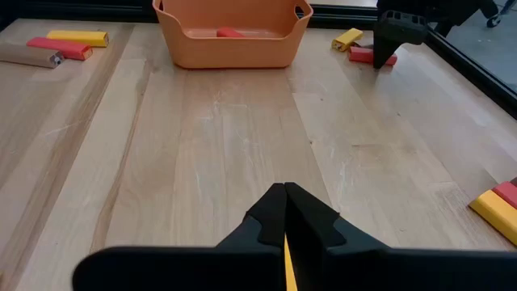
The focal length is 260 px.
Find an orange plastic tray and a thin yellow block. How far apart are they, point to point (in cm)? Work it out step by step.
Orange plastic tray: pixel (262, 19), depth ≈ 43.6 cm
Thin yellow block: pixel (342, 43), depth ≈ 43.4 cm
Gap across the image ≈ 13.8 cm
Depth gap = 43.6 − 43.4 = 0.2 cm
Total distance = √(gap across the image² + depth gap²) = √(13.8² + 0.2²) = 13.8 cm
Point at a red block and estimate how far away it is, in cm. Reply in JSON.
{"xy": [76, 51], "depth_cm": 34.9}
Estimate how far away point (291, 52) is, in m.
0.36
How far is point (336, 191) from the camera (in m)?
0.24
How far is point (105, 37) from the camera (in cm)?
38.5
